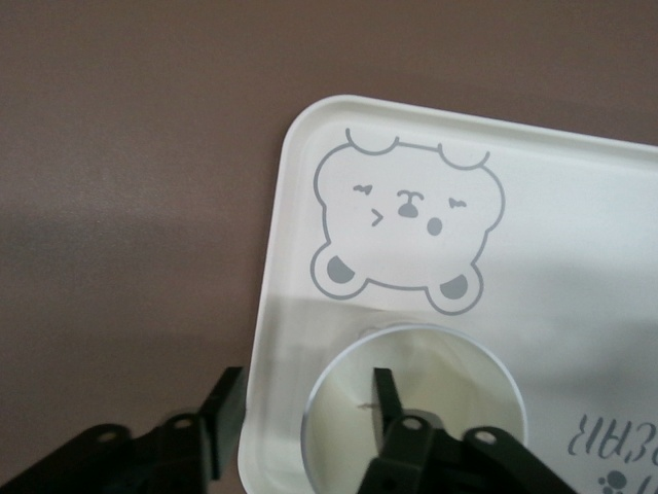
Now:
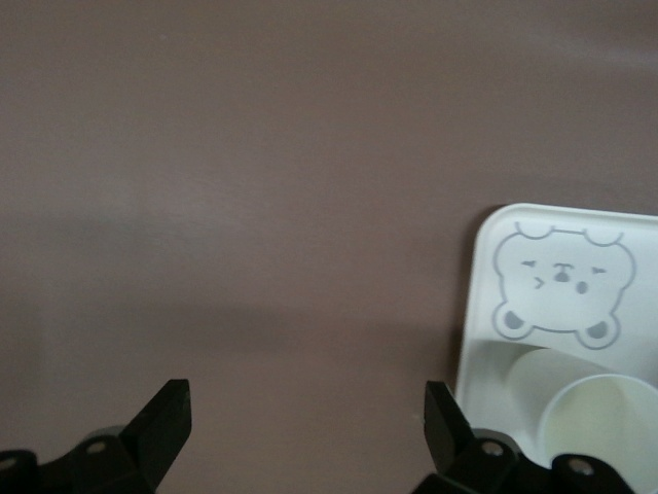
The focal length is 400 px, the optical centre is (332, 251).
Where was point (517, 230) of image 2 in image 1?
[348, 140]
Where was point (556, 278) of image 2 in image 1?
[401, 211]
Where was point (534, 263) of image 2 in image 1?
[370, 190]
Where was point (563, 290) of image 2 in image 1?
[410, 229]
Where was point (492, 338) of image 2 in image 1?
[311, 295]
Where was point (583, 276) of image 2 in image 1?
[436, 210]
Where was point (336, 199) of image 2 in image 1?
[89, 83]
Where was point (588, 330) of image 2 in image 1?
[442, 288]
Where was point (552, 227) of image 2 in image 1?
[396, 139]
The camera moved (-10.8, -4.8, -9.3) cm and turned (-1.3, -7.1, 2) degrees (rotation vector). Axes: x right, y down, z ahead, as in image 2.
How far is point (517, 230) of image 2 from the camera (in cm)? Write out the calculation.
In image 1: (348, 140)
Lens distortion: small
With the camera's turn undone = (348, 140) rotated by (1.3, 7.1, -2) degrees = (394, 127)
Parallax in x = 394 - 517 = -123 px
Pixels from centre = 394 - 332 = 62 px
Depth = (focal length * move right - pixels from centre * move ahead) / parallax = (400 * (-10.8) - 62 * (-9.3)) / (-123) = (-4320 - (-576.6)) / (-123) = -3743.4 / (-123) = 30.4 cm
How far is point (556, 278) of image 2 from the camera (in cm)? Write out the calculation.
In image 1: (401, 211)
Lens distortion: small
With the camera's turn undone = (401, 211) rotated by (1.3, 7.1, -2) degrees = (452, 197)
Parallax in x = 452 - 556 = -104 px
Pixels from centre = 452 - 332 = 120 px
Depth = (focal length * move right - pixels from centre * move ahead) / parallax = (400 * (-10.8) - 120 * (-9.3)) / (-104) = (-4320 - (-1116)) / (-104) = -3204 / (-104) = 30.8 cm
